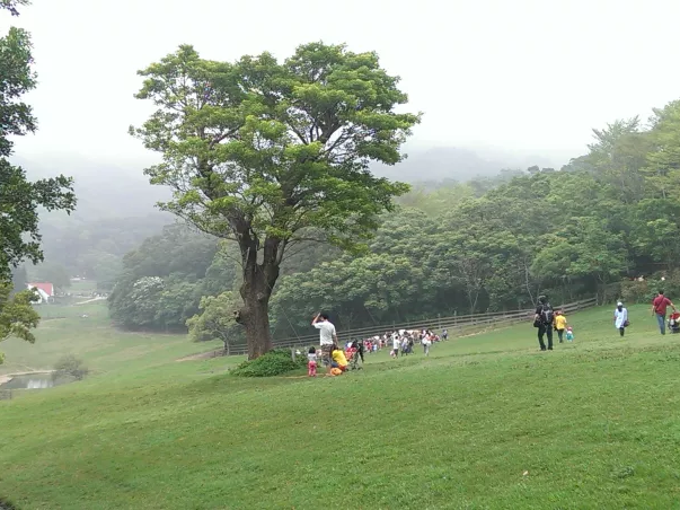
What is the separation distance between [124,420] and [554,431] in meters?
12.8

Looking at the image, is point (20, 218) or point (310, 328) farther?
point (310, 328)

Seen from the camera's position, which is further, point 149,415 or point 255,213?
point 255,213

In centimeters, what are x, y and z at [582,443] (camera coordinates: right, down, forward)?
(325, 254, 799)

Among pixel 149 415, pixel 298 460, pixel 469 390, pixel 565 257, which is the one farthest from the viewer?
pixel 565 257

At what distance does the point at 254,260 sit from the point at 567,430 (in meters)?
15.7

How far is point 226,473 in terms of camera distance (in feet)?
33.3

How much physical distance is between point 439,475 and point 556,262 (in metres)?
42.2

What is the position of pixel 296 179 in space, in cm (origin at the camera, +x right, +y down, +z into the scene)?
(-154, -262, 2010)

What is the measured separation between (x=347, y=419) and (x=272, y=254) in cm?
1146

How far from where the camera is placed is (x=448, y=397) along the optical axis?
12.3 meters

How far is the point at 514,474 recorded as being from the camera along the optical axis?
24.4ft

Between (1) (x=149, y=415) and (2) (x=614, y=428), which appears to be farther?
(1) (x=149, y=415)

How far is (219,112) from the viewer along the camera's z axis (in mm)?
20303

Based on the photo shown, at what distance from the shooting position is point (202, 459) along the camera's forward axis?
1131cm

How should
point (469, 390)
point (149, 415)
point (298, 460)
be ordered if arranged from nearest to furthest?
point (298, 460)
point (469, 390)
point (149, 415)

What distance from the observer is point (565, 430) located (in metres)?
8.71

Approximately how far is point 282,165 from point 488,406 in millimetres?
11671

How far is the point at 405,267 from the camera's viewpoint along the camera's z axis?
53031 mm

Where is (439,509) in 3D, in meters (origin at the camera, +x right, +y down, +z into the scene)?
(1.14, 2.94, 6.78)

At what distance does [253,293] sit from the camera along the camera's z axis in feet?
73.7

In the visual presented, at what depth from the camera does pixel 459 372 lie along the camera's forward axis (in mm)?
15031

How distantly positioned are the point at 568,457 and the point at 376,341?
38.7 meters
